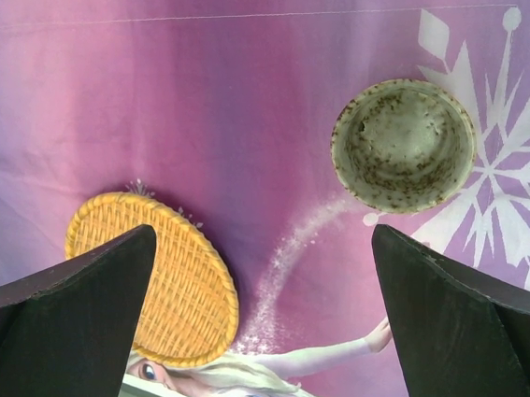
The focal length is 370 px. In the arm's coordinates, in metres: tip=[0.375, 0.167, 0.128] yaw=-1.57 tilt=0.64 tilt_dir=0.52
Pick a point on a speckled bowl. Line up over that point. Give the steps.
Speckled bowl: at (404, 137)
Spot straight below the gripper: (320, 163)
Error right in the image: about 0.051 m
Error up in the image: about 0.022 m
Image right, in the arm's axes = (cos(yaw), sin(yaw)) = (cos(-1.57), sin(-1.57)) = (0.001, -1.000)
Image up, in the arm's axes = (-sin(yaw), cos(yaw)) = (1.000, 0.001)
Move = error right * image right + error up * image up = 0.051 * (0.001, -1.000) + 0.022 * (1.000, 0.001) = (0.022, -0.051) m
Goal = tip + move = (0.375, 0.167) + (0.022, -0.051) = (0.397, 0.116) m
Distance to move = sqrt(0.022^2 + (-0.051)^2) = 0.056 m
Lined up already (within 0.02 m)? 0.056 >= 0.02, so no
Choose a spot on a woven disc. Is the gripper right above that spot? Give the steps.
Woven disc: at (188, 326)
Spot straight below the gripper: (320, 163)
Error right in the image: about -0.113 m
Error up in the image: about -0.168 m
Image right, in the arm's axes = (cos(yaw), sin(yaw)) = (cos(-1.57), sin(-1.57)) = (0.001, -1.000)
Image up, in the arm's axes = (-sin(yaw), cos(yaw)) = (1.000, 0.001)
Move = error right * image right + error up * image up = -0.113 * (0.001, -1.000) + (-0.168) * (1.000, 0.001) = (-0.168, 0.113) m
Goal = tip + move = (0.375, 0.167) + (-0.168, 0.113) = (0.207, 0.280) m
Distance to move = sqrt((-0.168)^2 + 0.113^2) = 0.202 m
Lined up (within 0.02 m)? 0.202 >= 0.02, so no
